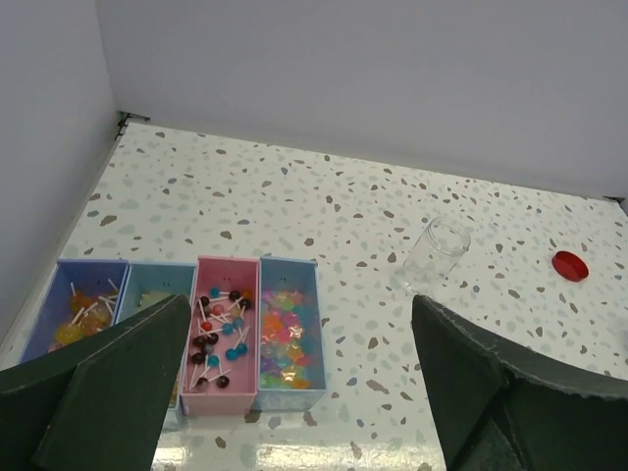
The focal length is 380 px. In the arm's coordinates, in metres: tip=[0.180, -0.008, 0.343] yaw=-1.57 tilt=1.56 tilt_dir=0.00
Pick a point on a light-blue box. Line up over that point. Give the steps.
Light-blue box: at (288, 275)
Where the gripper would land: (242, 468)
Error right in the image ≈ 0.031 m
Error up in the image ≈ 0.221 m
Image right, in the arm's axes = (cos(yaw), sin(yaw)) = (cos(-1.57), sin(-1.57)) = (0.001, -1.000)
Image up, in the arm's axes = (-sin(yaw), cos(yaw)) = (1.000, 0.001)
Move = error right × image right + error up × image up = 0.031 × (0.001, -1.000) + 0.221 × (1.000, 0.001) = (0.221, -0.031) m
Goal = tip + move = (0.180, -0.008) + (0.221, -0.031) = (0.401, -0.039) m
Distance to move = √(0.221² + (-0.031)²) = 0.223 m
Lined up already (within 0.02 m)? 0.223 ≥ 0.02, so no
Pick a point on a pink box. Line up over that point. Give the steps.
Pink box: at (226, 274)
Where the gripper would land: (242, 468)
Error right in the image ≈ -0.050 m
Error up in the image ≈ 0.210 m
Image right, in the arm's axes = (cos(yaw), sin(yaw)) = (cos(-1.57), sin(-1.57)) = (0.001, -1.000)
Image up, in the arm's axes = (-sin(yaw), cos(yaw)) = (1.000, 0.001)
Move = error right × image right + error up × image up = -0.050 × (0.001, -1.000) + 0.210 × (1.000, 0.001) = (0.210, 0.050) m
Goal = tip + move = (0.180, -0.008) + (0.210, 0.050) = (0.390, 0.042) m
Distance to move = √(0.210² + 0.050²) = 0.216 m
Lined up already (within 0.02 m)? 0.216 ≥ 0.02, so no
